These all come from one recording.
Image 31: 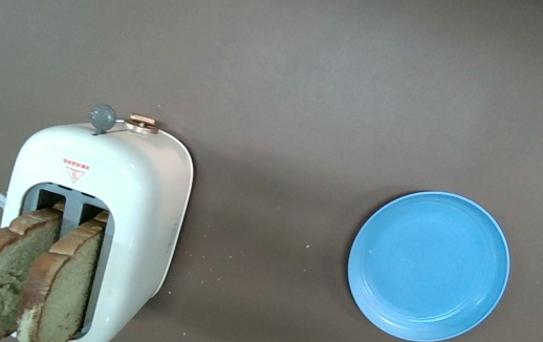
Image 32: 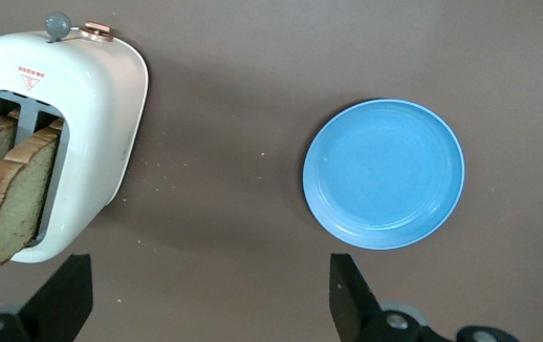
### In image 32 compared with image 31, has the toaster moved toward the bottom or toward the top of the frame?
toward the top

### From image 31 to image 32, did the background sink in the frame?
no

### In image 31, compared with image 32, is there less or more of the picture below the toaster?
less

